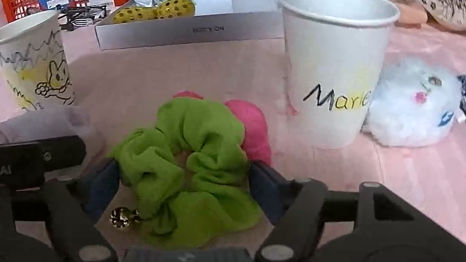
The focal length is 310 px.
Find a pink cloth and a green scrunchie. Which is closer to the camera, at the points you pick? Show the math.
Pink cloth: pixel (117, 100), depth ≈ 28.5 cm
Green scrunchie: pixel (178, 219), depth ≈ 12.1 cm
Comparison: 12.1 < 28.5
Closer: green scrunchie
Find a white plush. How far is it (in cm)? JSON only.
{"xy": [413, 110], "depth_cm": 15.2}
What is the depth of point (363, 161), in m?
0.168
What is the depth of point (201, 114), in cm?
14.0
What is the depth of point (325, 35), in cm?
14.6
